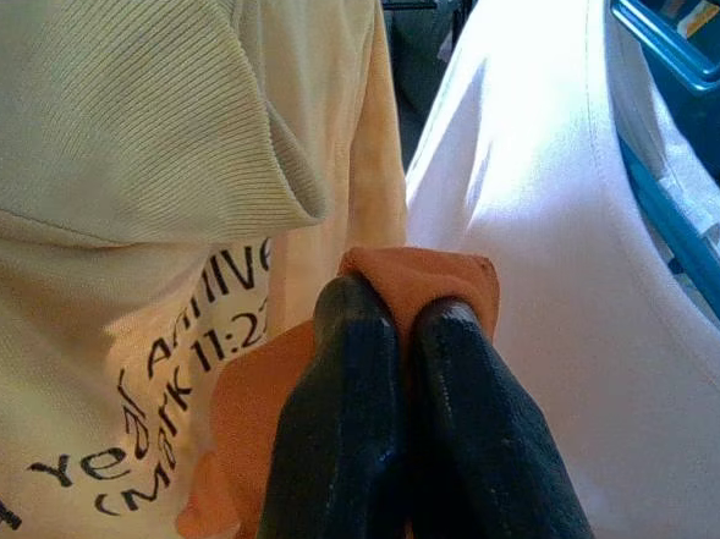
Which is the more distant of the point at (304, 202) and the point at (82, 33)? The point at (304, 202).
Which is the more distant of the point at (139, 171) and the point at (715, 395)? The point at (715, 395).
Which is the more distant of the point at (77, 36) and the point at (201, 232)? The point at (201, 232).
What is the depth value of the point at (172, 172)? About 0.112m.
